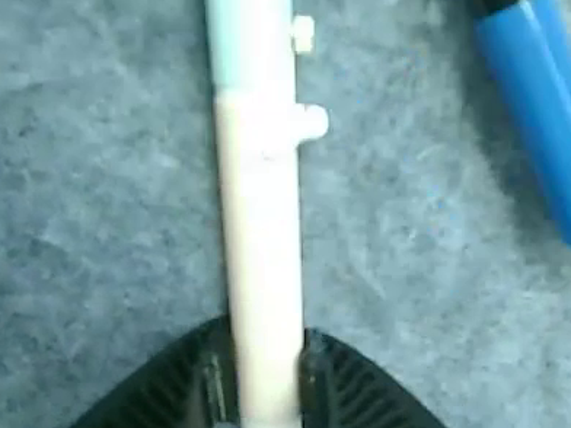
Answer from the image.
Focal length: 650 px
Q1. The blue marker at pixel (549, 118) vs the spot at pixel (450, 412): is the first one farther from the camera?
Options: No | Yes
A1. No

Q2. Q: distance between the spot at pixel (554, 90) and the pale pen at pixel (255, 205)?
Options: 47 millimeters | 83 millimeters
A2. 47 millimeters

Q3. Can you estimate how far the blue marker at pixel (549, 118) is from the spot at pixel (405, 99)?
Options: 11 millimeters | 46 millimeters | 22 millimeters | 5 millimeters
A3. 22 millimeters

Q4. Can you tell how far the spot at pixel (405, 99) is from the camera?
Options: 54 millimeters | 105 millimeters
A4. 105 millimeters

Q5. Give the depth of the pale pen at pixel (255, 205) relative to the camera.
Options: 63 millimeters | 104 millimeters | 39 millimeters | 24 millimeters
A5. 104 millimeters

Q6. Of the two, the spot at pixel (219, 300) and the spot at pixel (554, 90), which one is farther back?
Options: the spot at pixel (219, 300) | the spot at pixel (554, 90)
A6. the spot at pixel (219, 300)

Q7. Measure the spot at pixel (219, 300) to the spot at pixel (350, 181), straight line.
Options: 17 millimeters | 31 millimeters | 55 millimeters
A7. 31 millimeters

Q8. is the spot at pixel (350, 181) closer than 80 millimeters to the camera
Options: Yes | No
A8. No

